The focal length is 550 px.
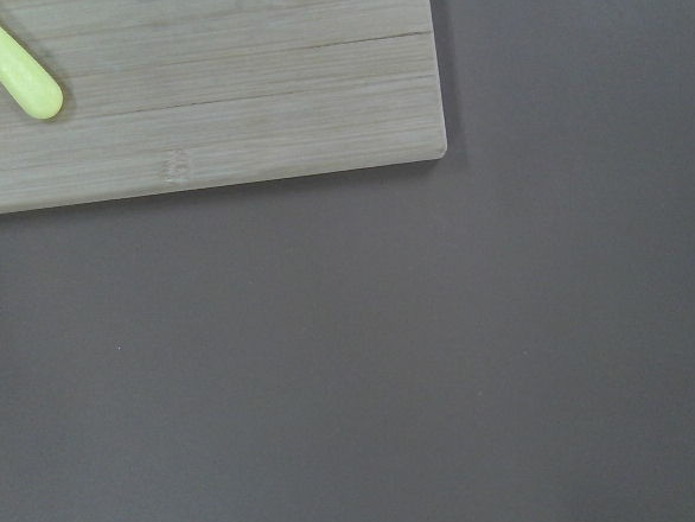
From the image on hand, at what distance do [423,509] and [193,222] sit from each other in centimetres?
20.4

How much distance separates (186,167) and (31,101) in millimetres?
84

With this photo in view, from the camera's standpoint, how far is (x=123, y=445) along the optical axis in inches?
12.18

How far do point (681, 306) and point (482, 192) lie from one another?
127mm

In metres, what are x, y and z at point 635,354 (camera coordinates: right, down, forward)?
(0.159, 0.052, 0.301)

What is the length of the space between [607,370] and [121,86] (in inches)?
11.96

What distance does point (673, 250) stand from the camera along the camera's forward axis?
0.30 metres

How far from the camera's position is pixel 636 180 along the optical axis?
0.30m

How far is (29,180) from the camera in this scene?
29.5cm

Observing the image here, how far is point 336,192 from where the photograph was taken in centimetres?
30.5

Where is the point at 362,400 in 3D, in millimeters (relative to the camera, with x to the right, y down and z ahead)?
(8, 77, 305)

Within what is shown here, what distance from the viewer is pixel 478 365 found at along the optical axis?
303mm

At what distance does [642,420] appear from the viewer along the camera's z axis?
30.2 centimetres

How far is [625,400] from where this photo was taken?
302mm

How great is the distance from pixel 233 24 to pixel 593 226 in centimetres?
22.1

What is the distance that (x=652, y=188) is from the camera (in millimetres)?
300

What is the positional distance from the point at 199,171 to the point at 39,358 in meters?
0.14

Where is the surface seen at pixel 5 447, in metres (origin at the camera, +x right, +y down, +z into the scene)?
(-0.192, 0.105, 0.311)
